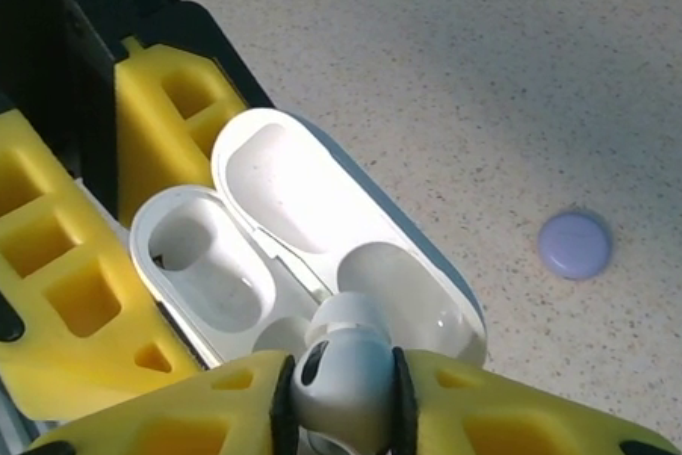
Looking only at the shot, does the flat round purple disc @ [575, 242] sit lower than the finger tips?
no
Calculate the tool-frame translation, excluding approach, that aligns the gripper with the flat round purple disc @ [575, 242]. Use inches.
6.6 right and 6.5 down
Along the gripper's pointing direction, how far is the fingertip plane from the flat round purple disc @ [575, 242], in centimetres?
28.1
